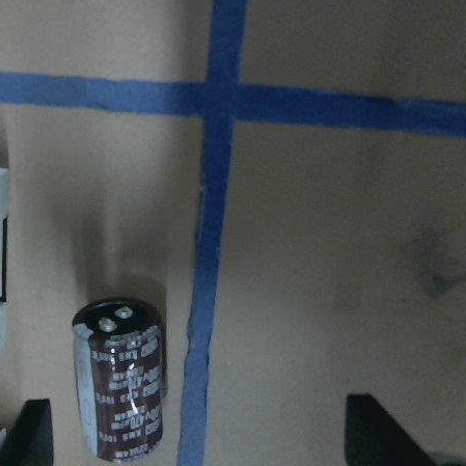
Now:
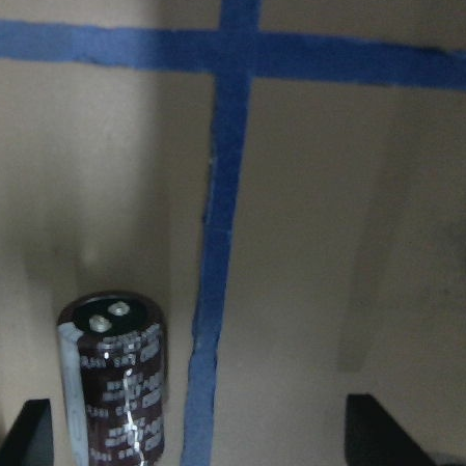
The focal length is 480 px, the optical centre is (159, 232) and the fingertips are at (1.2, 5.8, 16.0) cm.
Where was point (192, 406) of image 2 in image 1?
[188, 399]
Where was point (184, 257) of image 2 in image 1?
[179, 269]
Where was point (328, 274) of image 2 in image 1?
[302, 285]
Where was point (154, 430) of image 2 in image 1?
[153, 416]
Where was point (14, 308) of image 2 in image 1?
[33, 312]
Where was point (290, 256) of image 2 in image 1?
[269, 270]
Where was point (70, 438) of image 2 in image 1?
[81, 423]
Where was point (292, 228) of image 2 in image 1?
[270, 246]
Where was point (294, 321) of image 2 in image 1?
[274, 325]
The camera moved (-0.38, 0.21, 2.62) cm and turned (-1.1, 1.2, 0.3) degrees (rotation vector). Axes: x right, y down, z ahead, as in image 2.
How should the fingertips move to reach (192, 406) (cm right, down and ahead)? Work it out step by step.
In image 1: (188, 399)
Lens distortion: small
Without the rotation = (188, 399) rotated by (1.1, -1.2, -0.3) degrees = (179, 388)
Disparity in y = 388 - 406 = -18 px
Pixels from centre = 388 - 232 = 156 px
Depth = (focal length × move down - pixels from centre × move ahead) / disparity = (480 × 0.21 - 156 × 2.62) / (-18) = (100.8 - 408.72) / (-18) = -307.92 / (-18) = 17.1 cm
Right of the camera = (x - centre x) × depth / focal length = (192 - 159) × 17.1 / 480 = 1.2 cm
Down from the camera = (y - centre y) × depth / focal length = (406 - 232) × 17.1 / 480 = 6.2 cm
From the fingertips = (right, down, depth) - fingertips = (1.2, 6.2, 17.1) - (1.2, 5.8, 16.0) = (0.0, 0.4, 1.1) cm
If I closed now, would that point be between the fingertips? maybe
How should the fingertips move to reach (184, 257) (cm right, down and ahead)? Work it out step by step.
In image 1: (179, 269)
Lens distortion: small
Without the rotation = (179, 269) rotated by (1.1, -1.2, -0.3) degrees = (169, 260)
Disparity in x = 169 - 184 = -15 px
Pixels from centre = 169 - 159 = 10 px
Depth = (focal length × move right - pixels from centre × move ahead) / disparity = (480 × (-0.38) - 10 × 2.62) / (-15) = (-182.4 - 26.2) / (-15) = -208.6 / (-15) = 13.9 cm
Right of the camera = (x - centre x) × depth / focal length = (184 - 159) × 13.9 / 480 = 0.7 cm
Down from the camera = (y - centre y) × depth / focal length = (257 - 232) × 13.9 / 480 = 0.7 cm
From the fingertips = (right, down, depth) - fingertips = (0.7, 0.7, 13.9) - (1.2, 5.8, 16.0) = (-0.5, -5.1, -2.1) cm
If I closed now, would that point be between the fingertips? no
